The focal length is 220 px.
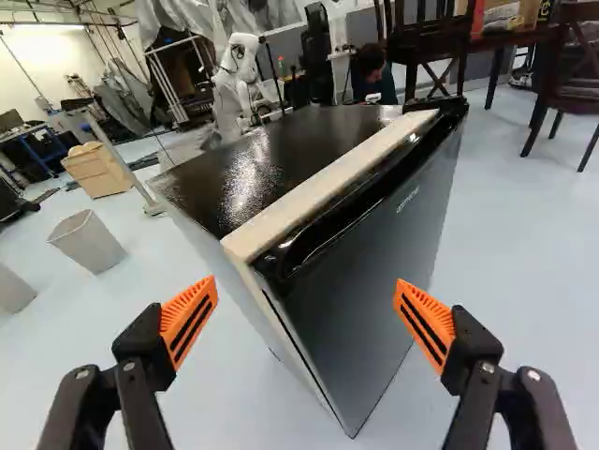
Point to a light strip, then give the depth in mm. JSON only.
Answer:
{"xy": [328, 187], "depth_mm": 263}

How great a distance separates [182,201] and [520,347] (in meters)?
1.133

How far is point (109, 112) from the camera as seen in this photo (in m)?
5.901

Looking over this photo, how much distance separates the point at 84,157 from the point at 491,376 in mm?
3701

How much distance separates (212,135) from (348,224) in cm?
405.0

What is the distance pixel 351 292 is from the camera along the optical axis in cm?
30.5

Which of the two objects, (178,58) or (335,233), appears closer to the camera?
(335,233)

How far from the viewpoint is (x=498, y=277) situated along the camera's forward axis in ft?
3.252

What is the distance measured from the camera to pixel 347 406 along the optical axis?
0.500 meters

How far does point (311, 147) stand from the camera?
382 mm

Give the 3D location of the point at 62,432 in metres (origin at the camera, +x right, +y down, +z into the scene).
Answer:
(-0.089, 0.072, 0.075)

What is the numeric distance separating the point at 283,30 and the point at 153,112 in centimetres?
560.7

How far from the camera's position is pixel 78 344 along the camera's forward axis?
3.998ft

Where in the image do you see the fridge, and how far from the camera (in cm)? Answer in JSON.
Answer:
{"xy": [366, 272], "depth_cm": 31.6}

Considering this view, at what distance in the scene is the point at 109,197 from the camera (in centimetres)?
308.2

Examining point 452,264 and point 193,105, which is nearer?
point 452,264

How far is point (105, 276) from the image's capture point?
1.666 meters

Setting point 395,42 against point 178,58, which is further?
point 178,58

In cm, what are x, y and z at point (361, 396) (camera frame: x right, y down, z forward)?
(13.3, 40.7, 55.7)
